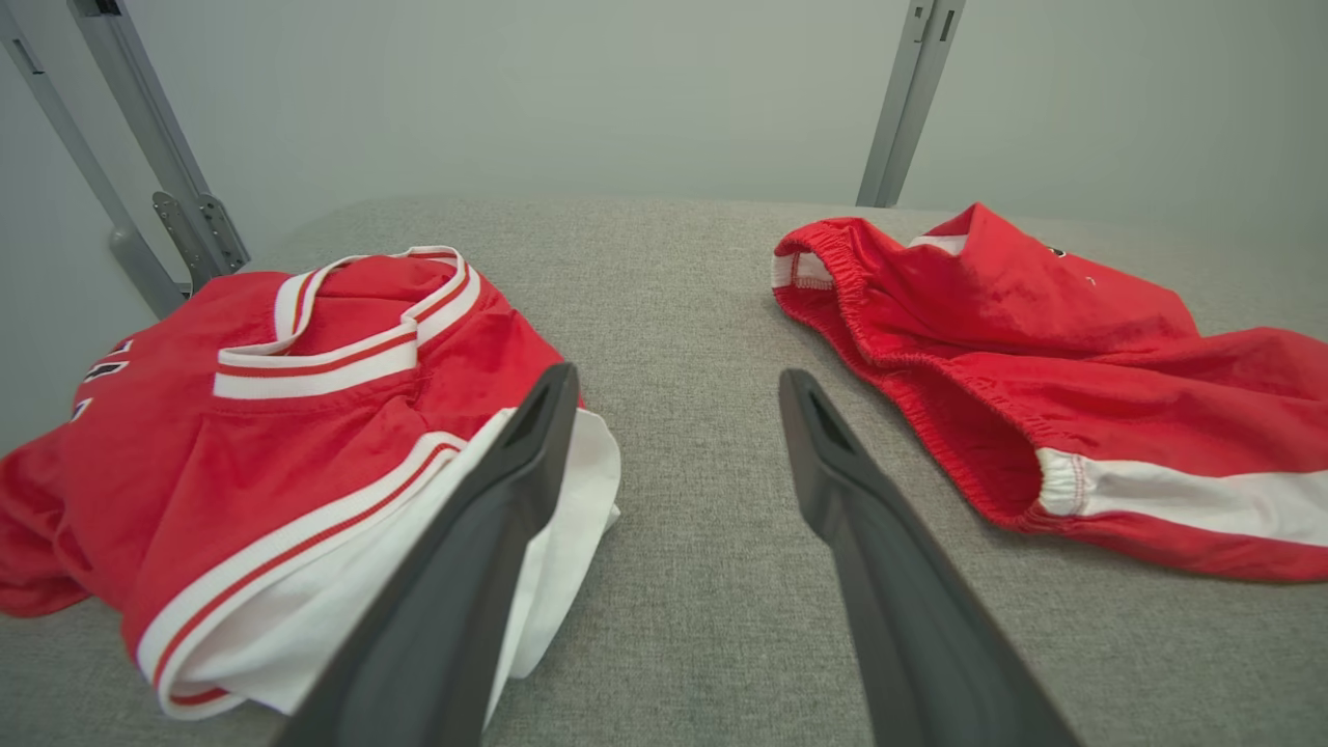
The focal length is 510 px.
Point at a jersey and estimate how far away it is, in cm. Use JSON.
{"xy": [291, 416], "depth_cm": 17.1}
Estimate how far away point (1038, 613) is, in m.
0.172
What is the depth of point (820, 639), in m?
0.166
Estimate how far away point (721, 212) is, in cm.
39.9
